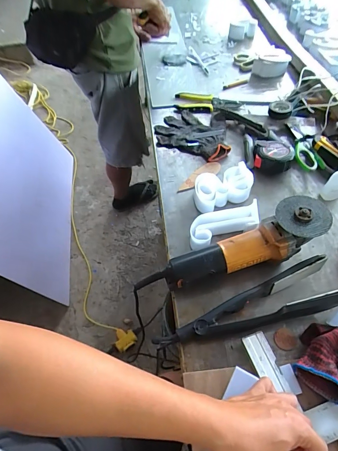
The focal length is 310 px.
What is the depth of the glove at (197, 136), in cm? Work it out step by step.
Edges: (154, 131), (225, 139)
Actual size ~ 17.6 cm
Size in pixels = sqrt((225 - 154)**2 + (139 - 131)**2) = 71 px
Distance = focal length * actual size / size in pixels = 310 * 17.6 / 71 = 76.8 cm
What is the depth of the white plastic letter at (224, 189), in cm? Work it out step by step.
Edges: (193, 197), (253, 178)
Actual size ~ 13.0 cm
Size in pixels = sqrt((253 - 193)**2 + (197 - 178)**2) = 63 px
Distance = focal length * actual size / size in pixels = 310 * 13.0 / 63 = 64.0 cm
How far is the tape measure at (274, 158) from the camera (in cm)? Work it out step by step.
Edges: (253, 157), (294, 157)
Actual size ~ 9.1 cm
Size in pixels = 294 - 253 = 41 px
Distance = focal length * actual size / size in pixels = 310 * 9.1 / 41 = 68.8 cm
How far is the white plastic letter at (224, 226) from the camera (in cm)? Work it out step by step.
Edges: (189, 235), (258, 210)
Actual size ~ 13.9 cm
Size in pixels = sqrt((258 - 189)**2 + (235 - 210)**2) = 73 px
Distance = focal length * actual size / size in pixels = 310 * 13.9 / 73 = 59.0 cm
